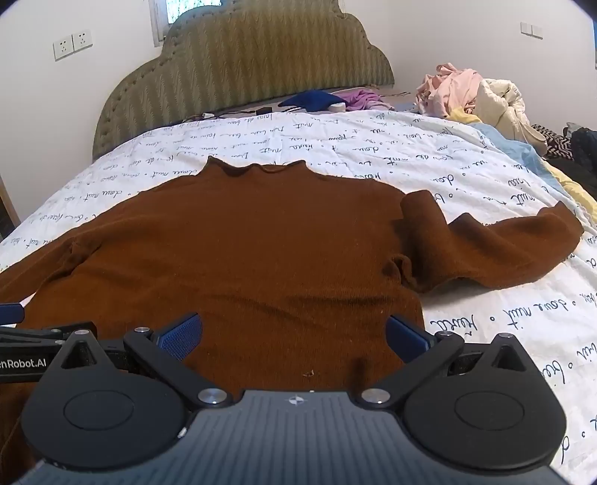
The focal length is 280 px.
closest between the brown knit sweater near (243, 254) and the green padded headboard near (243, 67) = the brown knit sweater
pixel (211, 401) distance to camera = 5 cm
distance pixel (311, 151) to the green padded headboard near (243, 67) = 100 cm
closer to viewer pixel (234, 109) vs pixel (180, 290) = pixel (180, 290)
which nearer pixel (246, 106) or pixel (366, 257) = pixel (366, 257)
